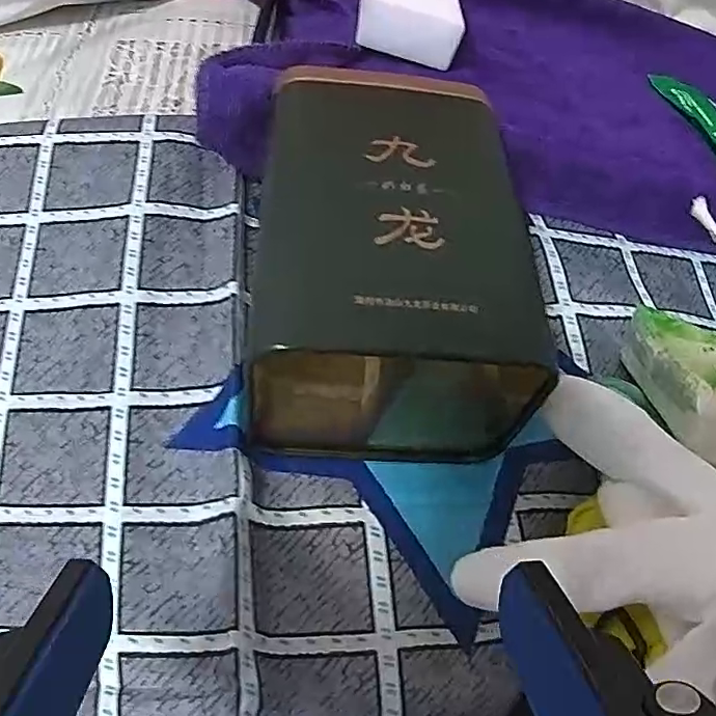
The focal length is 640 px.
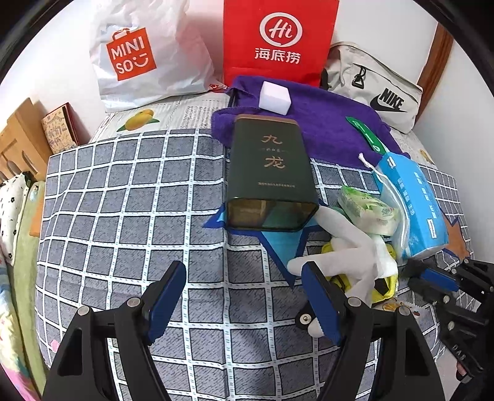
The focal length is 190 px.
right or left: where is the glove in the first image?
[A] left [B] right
B
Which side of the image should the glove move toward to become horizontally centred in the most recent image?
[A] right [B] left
B
